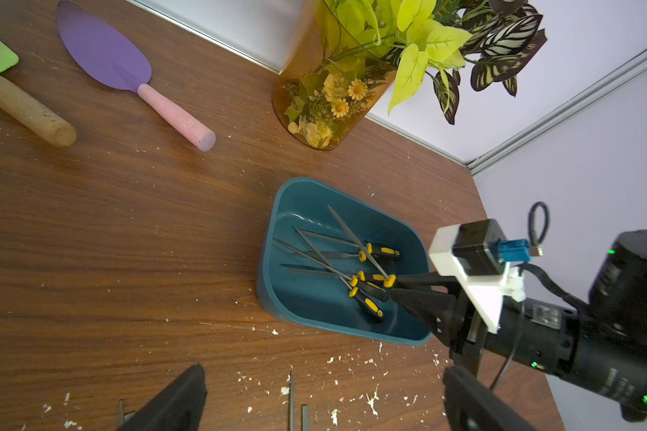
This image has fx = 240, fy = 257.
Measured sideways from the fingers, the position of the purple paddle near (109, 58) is 25 cm to the left.
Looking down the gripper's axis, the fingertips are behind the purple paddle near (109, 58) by 29 cm.
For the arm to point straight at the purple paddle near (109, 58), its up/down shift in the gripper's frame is 13 cm up.
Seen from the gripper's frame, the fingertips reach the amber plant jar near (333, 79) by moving 2 cm to the right, 11 cm up and 32 cm forward.
